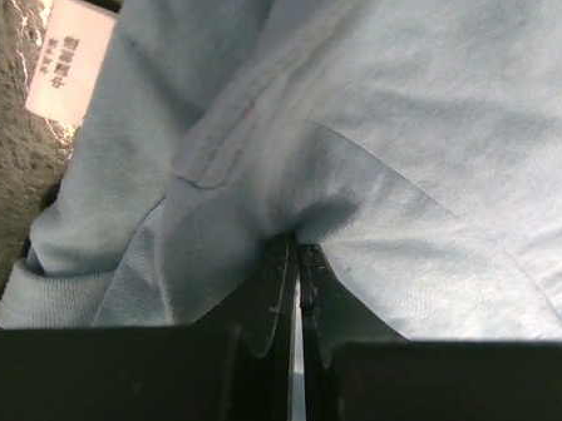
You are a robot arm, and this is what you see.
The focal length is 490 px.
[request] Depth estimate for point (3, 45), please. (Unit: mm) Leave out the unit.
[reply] 103
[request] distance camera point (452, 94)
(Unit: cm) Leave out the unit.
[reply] 11.6
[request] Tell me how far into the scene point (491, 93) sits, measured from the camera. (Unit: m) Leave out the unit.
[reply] 0.116
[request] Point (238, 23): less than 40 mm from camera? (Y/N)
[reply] N
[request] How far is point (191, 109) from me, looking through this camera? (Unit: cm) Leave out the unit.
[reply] 11.3
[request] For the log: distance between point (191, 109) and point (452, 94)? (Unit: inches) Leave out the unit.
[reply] 2.5
